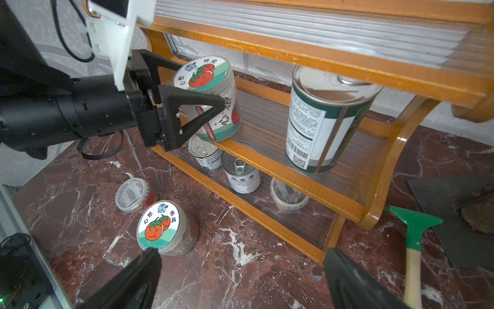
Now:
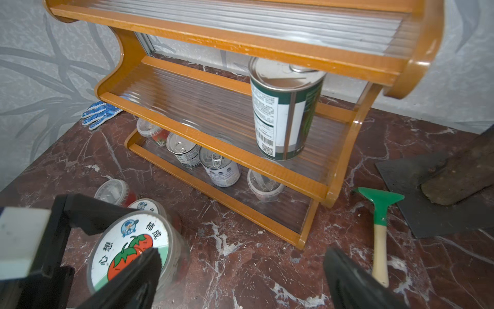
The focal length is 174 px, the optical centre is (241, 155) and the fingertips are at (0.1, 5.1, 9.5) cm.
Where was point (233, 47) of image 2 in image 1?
[279, 55]
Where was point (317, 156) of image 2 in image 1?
[346, 170]
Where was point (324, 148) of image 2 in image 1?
[353, 161]
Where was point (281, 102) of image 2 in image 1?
[328, 116]
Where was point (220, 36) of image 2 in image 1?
[265, 43]
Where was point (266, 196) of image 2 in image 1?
[290, 208]
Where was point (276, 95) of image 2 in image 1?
[324, 109]
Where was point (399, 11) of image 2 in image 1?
[472, 21]
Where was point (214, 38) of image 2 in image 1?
[259, 45]
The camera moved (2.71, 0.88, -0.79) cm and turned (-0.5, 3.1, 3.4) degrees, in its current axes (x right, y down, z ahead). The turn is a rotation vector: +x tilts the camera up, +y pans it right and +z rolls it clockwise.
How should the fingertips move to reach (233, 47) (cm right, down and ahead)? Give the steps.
Same point in image 1: (279, 55)
Lens distortion: small
Corrected for the turn = (279, 55) rotated by (0.5, -3.1, -3.4) degrees = (263, 52)
Shift in x = 263 - 233 = 30 px
Pixels from centre = 263 - 241 = 22 px
Depth = (focal length × move right - pixels from centre × move ahead) / shift = (174 × 2.71 - 22 × (-0.79)) / 30 = (471.54 - (-17.38)) / 30 = 488.92 / 30 = 16.3 cm
Right of the camera ≈ -0.8 cm
Down from the camera ≈ -9.5 cm
From the fingertips = (right, down, depth) - fingertips = (-0.8, -9.5, 16.3) - (0.1, 5.1, 9.5) = (-0.9, -14.6, 6.8) cm
Between the fingers? no
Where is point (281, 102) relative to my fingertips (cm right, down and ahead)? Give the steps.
Same point in image 1: (328, 116)
Lens distortion: small
Corrected for the turn = (328, 116) rotated by (0.5, -3.1, -3.4) degrees = (314, 111)
Shift in x = 314 - 281 = 33 px
Pixels from centre = 314 - 241 = 73 px
Depth = (focal length × move right - pixels from centre × move ahead) / shift = (174 × 2.71 - 73 × (-0.79)) / 33 = (471.54 - (-57.67)) / 33 = 529.21 / 33 = 16.0 cm
Right of the camera ≈ 3.7 cm
Down from the camera ≈ -4.6 cm
From the fingertips = (right, down, depth) - fingertips = (3.7, -4.6, 16.0) - (0.1, 5.1, 9.5) = (3.6, -9.7, 6.5) cm
Between the fingers? no
